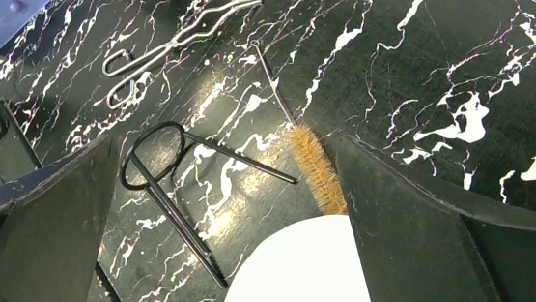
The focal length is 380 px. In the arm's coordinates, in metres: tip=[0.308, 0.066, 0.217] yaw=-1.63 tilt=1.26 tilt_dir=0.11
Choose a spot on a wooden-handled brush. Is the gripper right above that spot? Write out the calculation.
Wooden-handled brush: at (316, 166)
Where the gripper would land: (340, 190)
Error right in the image ≈ -0.015 m
Error up in the image ≈ 0.019 m
Image right, in the arm's axes = (cos(yaw), sin(yaw)) = (cos(-1.63), sin(-1.63)) = (-0.059, -0.998)
Image up, in the arm's axes = (-sin(yaw), cos(yaw)) = (0.998, -0.059)
Move = error right × image right + error up × image up = -0.015 × (-0.059, -0.998) + 0.019 × (0.998, -0.059) = (0.020, 0.014) m
Goal = tip + move = (0.308, 0.066) + (0.020, 0.014) = (0.328, 0.080) m
Length of the move = √(0.020² + 0.014²) = 0.024 m
Lined up (within 0.02 m)? 0.024 ≥ 0.02, so no
